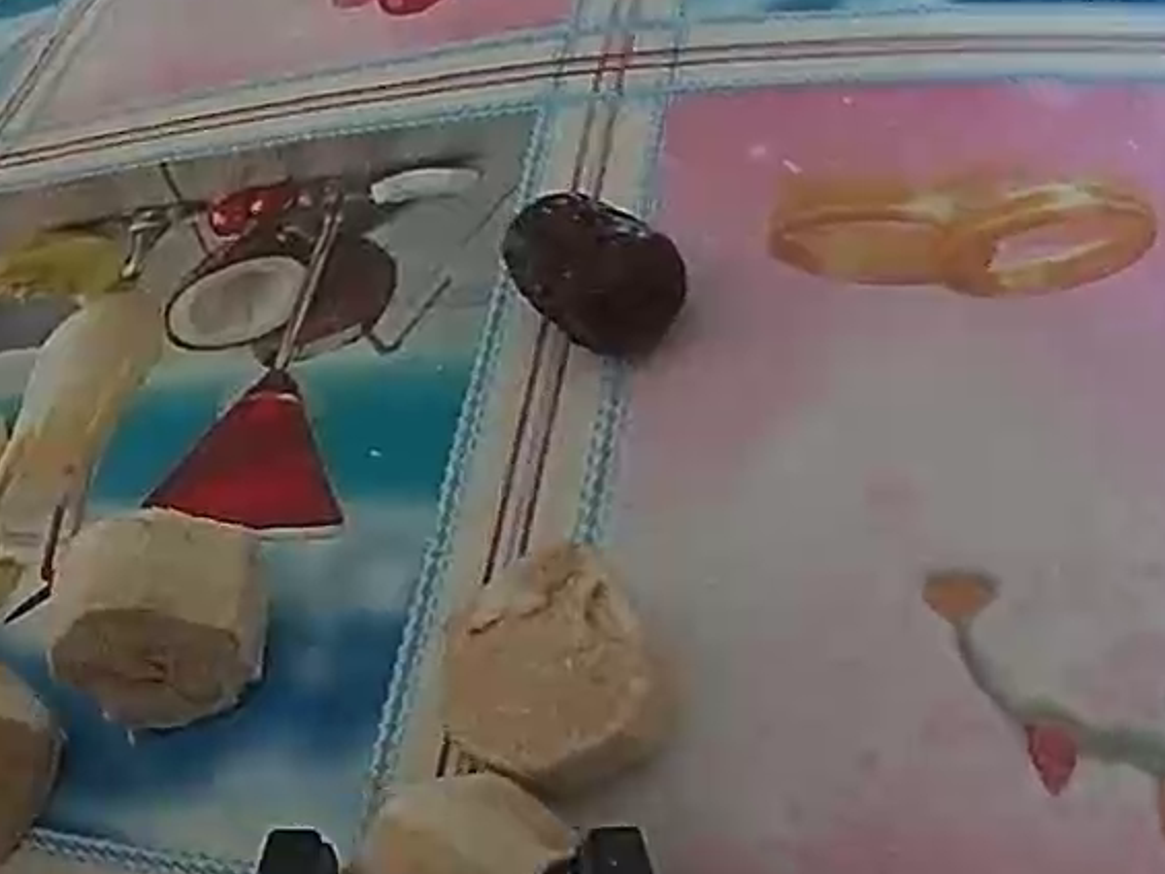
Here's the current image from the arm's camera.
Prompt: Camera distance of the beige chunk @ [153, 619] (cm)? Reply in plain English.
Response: Seen from the camera, the beige chunk @ [153, 619] lies at a depth of 14.1 cm.

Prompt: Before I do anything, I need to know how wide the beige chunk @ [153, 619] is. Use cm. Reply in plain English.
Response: The breadth of the beige chunk @ [153, 619] is about 2.5 cm.

